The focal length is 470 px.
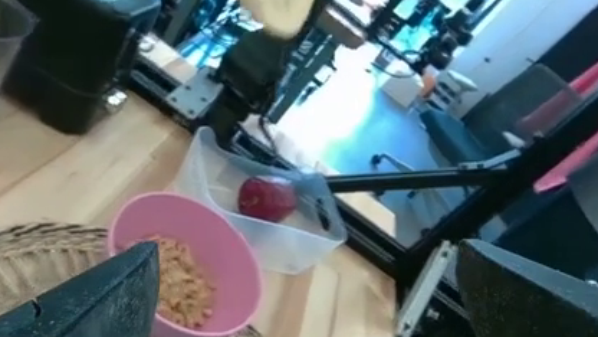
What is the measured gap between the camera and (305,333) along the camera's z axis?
54.1 cm

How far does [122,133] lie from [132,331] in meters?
0.543

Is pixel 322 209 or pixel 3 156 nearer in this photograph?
pixel 3 156

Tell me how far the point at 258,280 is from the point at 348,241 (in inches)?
12.37

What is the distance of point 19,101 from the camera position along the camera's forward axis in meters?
0.510

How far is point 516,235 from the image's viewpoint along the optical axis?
3.527 meters

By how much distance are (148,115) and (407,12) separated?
2.003 metres

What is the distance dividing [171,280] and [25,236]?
0.447 ft

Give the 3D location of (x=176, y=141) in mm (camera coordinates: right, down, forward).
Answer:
(-173, -37, 644)

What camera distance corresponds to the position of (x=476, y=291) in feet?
0.328

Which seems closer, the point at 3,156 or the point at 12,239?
the point at 12,239

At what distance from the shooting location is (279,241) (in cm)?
54.0

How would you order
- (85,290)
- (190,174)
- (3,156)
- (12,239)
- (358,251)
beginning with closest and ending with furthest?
1. (85,290)
2. (12,239)
3. (3,156)
4. (190,174)
5. (358,251)

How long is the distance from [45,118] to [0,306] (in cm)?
24.1

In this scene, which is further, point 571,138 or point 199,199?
point 571,138

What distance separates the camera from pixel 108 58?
19.18 inches

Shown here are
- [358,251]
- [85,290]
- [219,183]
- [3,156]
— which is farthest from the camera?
[358,251]

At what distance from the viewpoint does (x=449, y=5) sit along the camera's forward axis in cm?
234.4

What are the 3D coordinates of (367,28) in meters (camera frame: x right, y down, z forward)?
(0.303, -0.631, 2.144)

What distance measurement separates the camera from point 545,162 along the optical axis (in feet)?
2.057

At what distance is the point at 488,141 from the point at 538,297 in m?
3.462

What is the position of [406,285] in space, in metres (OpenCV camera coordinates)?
(0.166, 0.184, 0.737)

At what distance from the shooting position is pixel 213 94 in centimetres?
75.4
